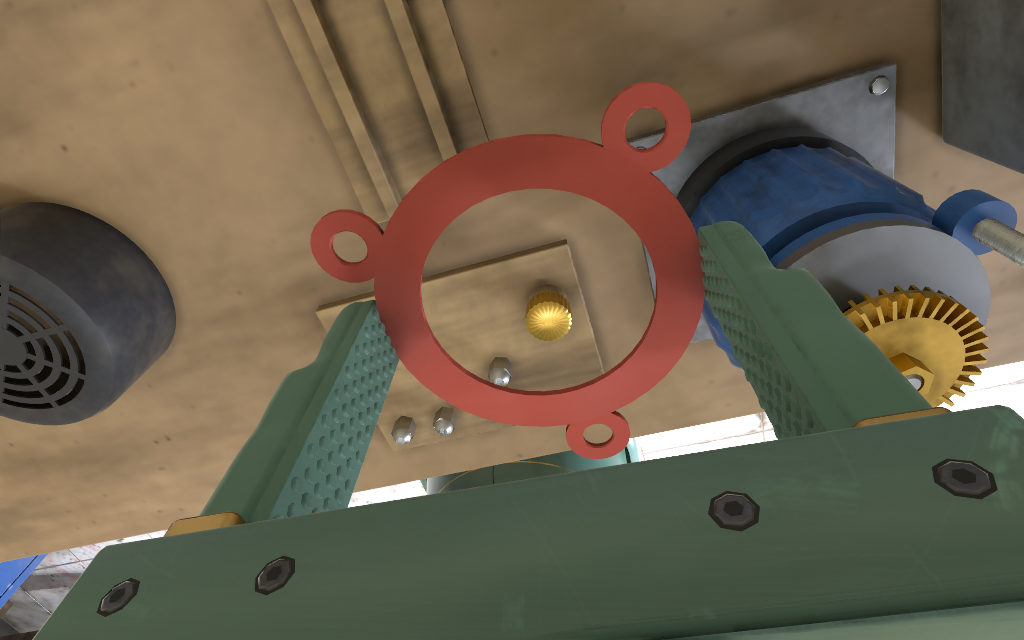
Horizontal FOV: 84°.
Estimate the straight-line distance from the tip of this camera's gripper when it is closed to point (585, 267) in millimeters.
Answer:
188

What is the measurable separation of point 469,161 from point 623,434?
0.093 meters

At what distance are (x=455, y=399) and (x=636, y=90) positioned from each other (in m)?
0.096

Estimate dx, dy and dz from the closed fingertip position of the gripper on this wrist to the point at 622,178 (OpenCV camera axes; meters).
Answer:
(0.019, -0.026, -0.021)

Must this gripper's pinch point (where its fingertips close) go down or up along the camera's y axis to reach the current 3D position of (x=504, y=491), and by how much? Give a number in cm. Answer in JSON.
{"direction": "down", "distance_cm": 2.6}

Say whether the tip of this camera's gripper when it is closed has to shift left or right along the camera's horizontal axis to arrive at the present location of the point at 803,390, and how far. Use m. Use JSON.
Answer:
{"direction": "right", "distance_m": 0.037}

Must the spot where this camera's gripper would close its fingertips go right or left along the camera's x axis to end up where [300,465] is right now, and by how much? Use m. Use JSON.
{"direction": "left", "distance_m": 0.046}

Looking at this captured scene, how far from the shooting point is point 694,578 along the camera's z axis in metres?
0.052

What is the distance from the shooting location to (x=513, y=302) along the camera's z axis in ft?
1.115

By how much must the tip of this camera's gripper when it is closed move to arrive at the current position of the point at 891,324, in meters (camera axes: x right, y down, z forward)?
(0.116, 0.008, 0.032)

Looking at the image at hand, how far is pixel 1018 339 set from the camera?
13.60 inches

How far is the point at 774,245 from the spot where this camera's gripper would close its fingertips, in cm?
11.8

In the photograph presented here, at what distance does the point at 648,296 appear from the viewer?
34.3 cm

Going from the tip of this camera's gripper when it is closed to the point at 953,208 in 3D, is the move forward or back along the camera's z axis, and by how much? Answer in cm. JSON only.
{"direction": "forward", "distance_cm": 4.2}

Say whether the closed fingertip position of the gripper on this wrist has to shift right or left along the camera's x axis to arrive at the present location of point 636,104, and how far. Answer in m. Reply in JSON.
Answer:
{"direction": "right", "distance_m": 0.020}

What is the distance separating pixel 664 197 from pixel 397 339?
7.9 centimetres

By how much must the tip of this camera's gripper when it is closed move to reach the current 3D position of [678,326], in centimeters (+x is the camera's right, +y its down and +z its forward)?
(3.7, 0.8, -0.1)

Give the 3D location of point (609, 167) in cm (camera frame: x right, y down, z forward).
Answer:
(2.2, -3.5, 13.0)

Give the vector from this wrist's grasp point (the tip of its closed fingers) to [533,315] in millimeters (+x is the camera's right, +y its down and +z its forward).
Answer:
(5, 4, 161)

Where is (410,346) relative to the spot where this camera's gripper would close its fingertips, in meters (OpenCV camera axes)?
(-0.035, 0.014, 0.006)
